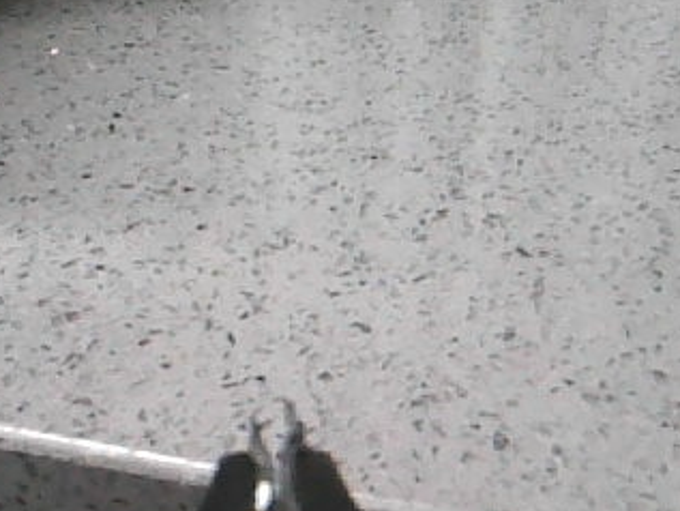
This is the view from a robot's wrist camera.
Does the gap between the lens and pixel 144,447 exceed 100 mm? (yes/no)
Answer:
Yes
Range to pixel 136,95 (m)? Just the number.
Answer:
0.262
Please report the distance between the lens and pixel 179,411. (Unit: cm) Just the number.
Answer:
18.1
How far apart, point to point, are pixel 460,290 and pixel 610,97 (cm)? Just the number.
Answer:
8.5
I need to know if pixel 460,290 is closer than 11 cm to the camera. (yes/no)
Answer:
No
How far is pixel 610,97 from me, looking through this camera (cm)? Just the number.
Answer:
26.4
